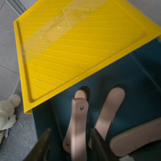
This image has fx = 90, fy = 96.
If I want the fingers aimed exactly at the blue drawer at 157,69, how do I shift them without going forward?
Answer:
11.0 centimeters right and 4.8 centimeters up
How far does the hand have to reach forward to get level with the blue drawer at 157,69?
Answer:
4.9 centimeters
